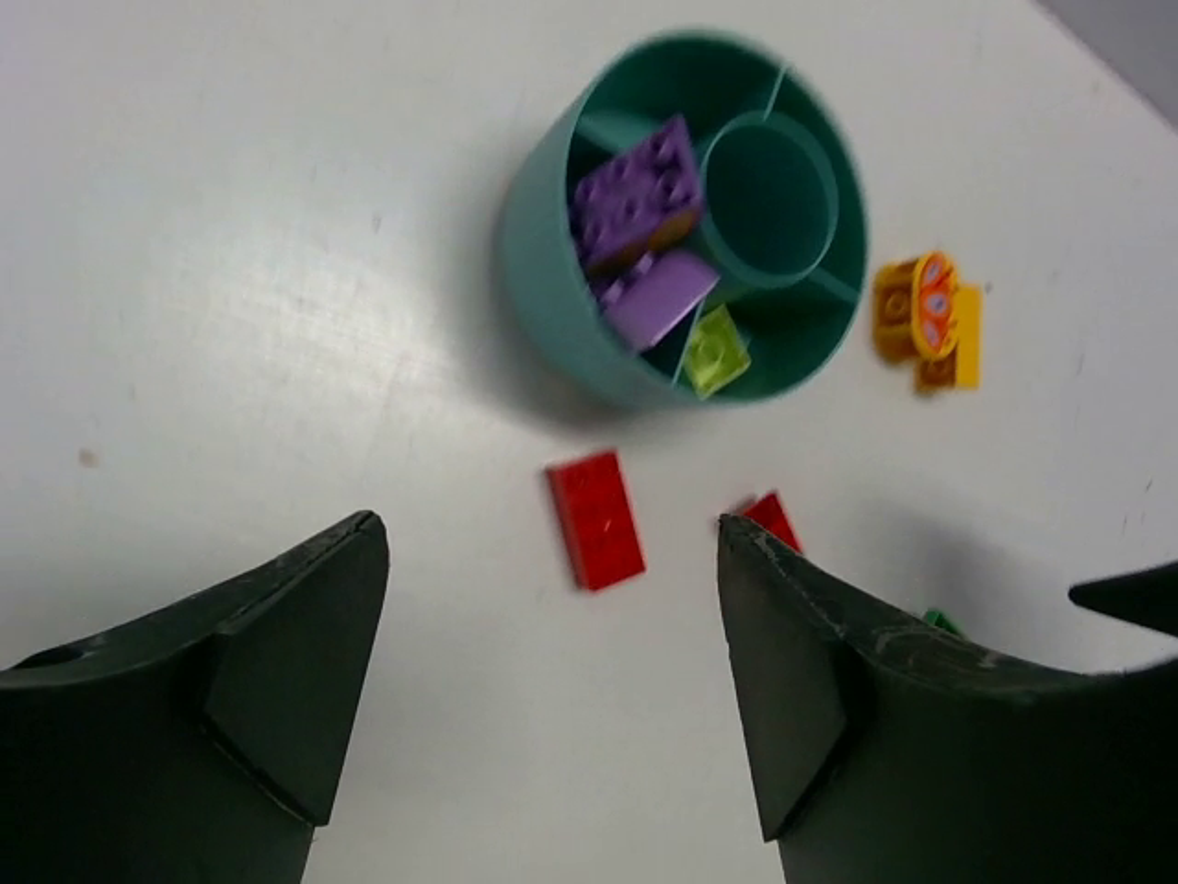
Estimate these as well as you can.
Is the purple brick at x=635, y=203 too wide for a parallel gripper with a 2 centimeters stroke? (Y/N)
Y
Is the red lego at x=591, y=498 wider than 6 centimeters in width? (Y/N)
N
The red lego at x=591, y=498 needs to end up where the purple brick at x=635, y=203 is; how far left/right, up/down and forward/back should it go by the camera's axes?
right: 1 centimeter, up: 11 centimeters, back: 9 centimeters
where is the red lego at x=591, y=498 relative to the lime green lego at x=718, y=360 in camera left/right, up/down, forward/back terms?
left: 6 centimeters, down: 6 centimeters, forward: 1 centimeter
